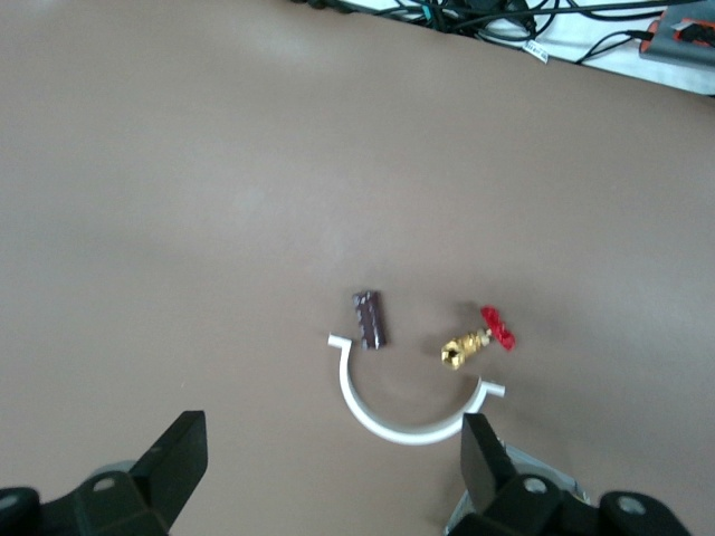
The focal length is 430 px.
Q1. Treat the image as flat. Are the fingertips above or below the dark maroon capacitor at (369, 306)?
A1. Below

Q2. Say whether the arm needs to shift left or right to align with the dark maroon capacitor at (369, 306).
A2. right

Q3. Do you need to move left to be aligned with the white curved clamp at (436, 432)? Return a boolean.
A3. False

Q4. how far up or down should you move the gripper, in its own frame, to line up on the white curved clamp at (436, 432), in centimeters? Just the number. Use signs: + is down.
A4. 14.0

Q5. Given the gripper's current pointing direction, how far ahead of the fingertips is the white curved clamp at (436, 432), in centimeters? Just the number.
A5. 29.9

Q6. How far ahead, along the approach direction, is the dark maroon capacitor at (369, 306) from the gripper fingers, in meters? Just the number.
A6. 0.309

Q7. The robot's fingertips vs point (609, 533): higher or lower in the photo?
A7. Higher

